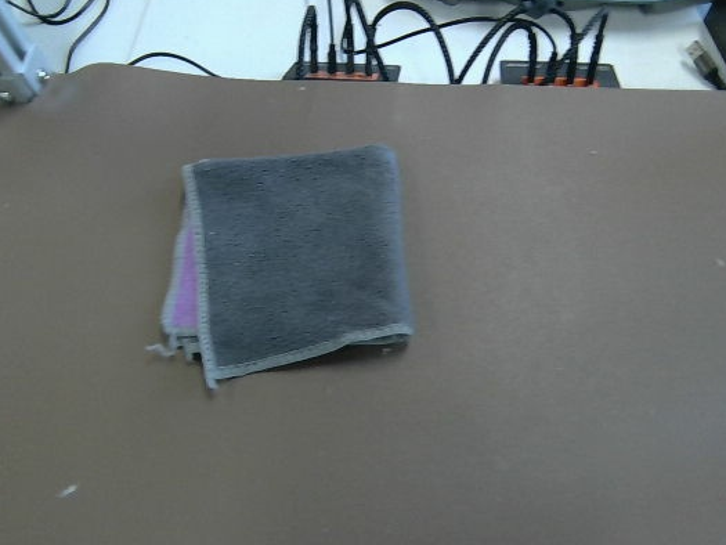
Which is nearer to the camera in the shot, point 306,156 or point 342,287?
point 342,287

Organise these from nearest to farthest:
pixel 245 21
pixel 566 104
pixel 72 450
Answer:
pixel 72 450
pixel 566 104
pixel 245 21

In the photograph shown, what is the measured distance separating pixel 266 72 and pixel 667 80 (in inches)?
13.48

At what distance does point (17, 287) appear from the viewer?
14.05 inches

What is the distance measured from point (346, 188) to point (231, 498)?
0.573 feet

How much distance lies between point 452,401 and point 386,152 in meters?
0.148

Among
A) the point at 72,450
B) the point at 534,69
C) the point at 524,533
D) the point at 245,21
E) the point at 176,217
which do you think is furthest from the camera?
the point at 245,21

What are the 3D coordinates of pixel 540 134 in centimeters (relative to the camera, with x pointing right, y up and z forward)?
(10.7, 8.3, 39.0)

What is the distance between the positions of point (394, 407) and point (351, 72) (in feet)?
1.114

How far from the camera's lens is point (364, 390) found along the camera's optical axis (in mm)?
319

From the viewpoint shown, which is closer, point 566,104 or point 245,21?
point 566,104

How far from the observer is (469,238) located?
357 mm

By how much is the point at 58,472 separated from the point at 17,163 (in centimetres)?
20.0

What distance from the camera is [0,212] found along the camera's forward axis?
1.252 ft

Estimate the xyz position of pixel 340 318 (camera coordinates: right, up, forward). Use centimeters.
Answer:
(-1.1, -2.4, 32.5)

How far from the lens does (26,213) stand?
0.381 metres

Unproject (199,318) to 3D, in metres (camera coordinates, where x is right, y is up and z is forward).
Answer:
(-0.084, -0.024, 0.331)

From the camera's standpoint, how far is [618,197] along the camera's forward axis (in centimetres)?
36.5

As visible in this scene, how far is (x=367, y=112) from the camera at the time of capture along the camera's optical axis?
40.5 centimetres

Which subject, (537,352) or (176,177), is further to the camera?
(176,177)

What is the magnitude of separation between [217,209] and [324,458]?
0.494 feet

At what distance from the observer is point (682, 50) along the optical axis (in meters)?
0.558

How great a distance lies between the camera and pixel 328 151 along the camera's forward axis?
15.42 inches
